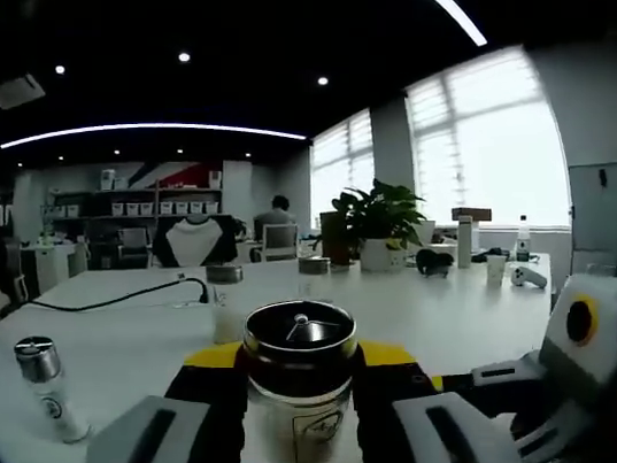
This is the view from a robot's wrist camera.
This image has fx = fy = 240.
point [308, 147] depth value (metres)	4.57
depth of point [282, 350] (metres)	0.07
viewer distance to point [192, 163] (metres)	4.77
est. distance point [282, 350] to point [408, 294] (metres)	0.59
point [408, 294] distance from lens (metres)	0.58
true distance point [192, 163] to point [349, 234] (metres)	4.92
